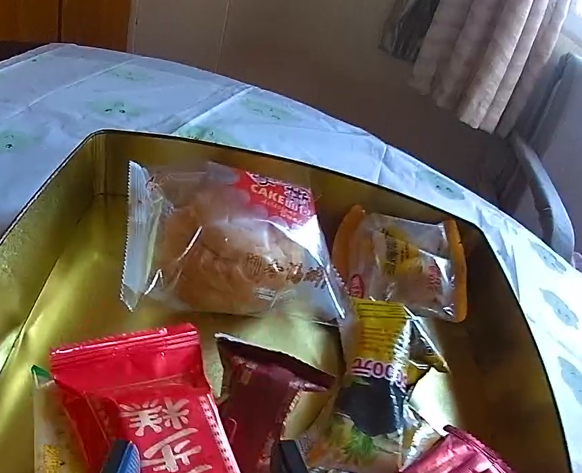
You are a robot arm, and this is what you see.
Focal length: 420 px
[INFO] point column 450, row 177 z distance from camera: 136.7 centimeters
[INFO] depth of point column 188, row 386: 13.8 centimeters
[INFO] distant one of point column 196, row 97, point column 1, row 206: Point column 196, row 97
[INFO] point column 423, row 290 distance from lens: 24.7 centimeters
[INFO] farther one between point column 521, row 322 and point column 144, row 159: Point column 144, row 159
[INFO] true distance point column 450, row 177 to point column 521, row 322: 124.7 centimeters
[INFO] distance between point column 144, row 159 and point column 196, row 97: 22.3 centimeters
